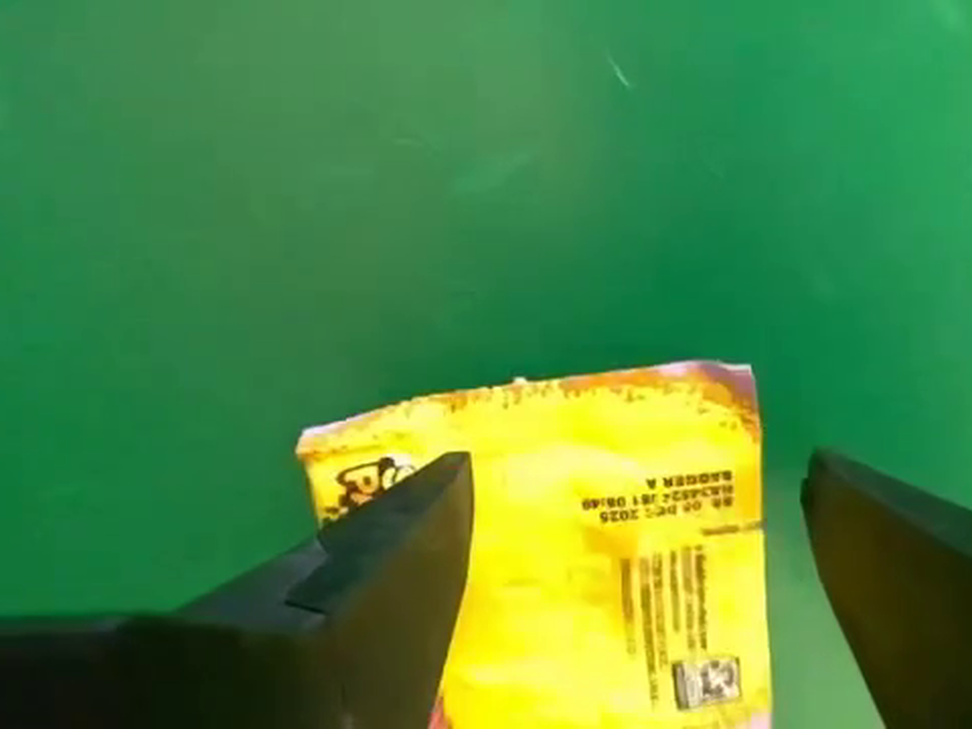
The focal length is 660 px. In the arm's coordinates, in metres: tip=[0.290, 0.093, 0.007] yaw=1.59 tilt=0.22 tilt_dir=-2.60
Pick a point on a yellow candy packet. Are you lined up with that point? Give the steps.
Yellow candy packet: pixel (574, 529)
Going straight down, the gripper lands at: (647, 474)
Gap right in the picture ≈ -0.012 m
Gap up in the picture ≈ -0.010 m
Picture right, in the arm's axes = (cos(yaw), sin(yaw)) = (cos(1.59), sin(1.59)) = (-0.019, 1.000)
Picture up, in the arm's axes = (-sin(yaw), cos(yaw)) = (-1.000, -0.019)
Move = gap right × picture right + gap up × picture up = -0.012 × (-0.019, 1.000) + (-0.010) × (-1.000, -0.019) = (0.010, -0.012) m
Target = tip + move = (0.290, 0.093) + (0.010, -0.012) = (0.300, 0.081) m
Distance to move = √(0.010² + (-0.012)²) = 0.016 m
Lined up (within 0.02 m)? 0.016 < 0.02, so yes
